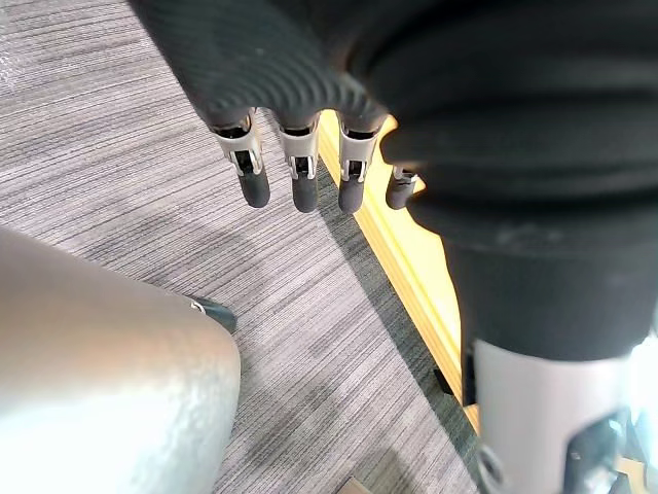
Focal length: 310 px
As for the surface at x=326, y=356 and the surface at x=316, y=55, the farther away is the surface at x=326, y=356.
The surface at x=144, y=374 lies at roughly 5 inches from the camera.
Measured from the camera, the surface at x=538, y=303 is 2 inches away.
Of the surface at x=300, y=271 and the surface at x=277, y=64, the one in front from the camera's view is the surface at x=277, y=64.
In the real scene, the surface at x=538, y=303 and the surface at x=316, y=55 are separated by 3 inches, point to point.
Measured point to point, the surface at x=300, y=271 and the surface at x=277, y=64 are 21 inches apart.
